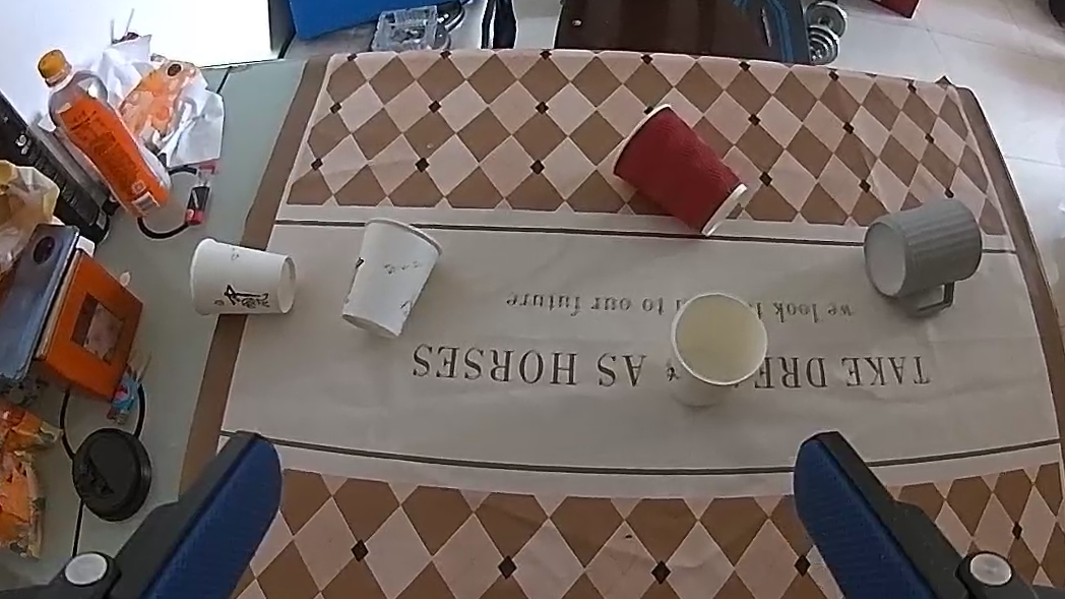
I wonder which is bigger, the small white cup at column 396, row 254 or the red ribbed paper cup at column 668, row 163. the red ribbed paper cup
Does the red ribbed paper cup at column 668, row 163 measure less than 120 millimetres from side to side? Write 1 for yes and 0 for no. 1
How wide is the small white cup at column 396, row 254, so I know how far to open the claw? 61 millimetres
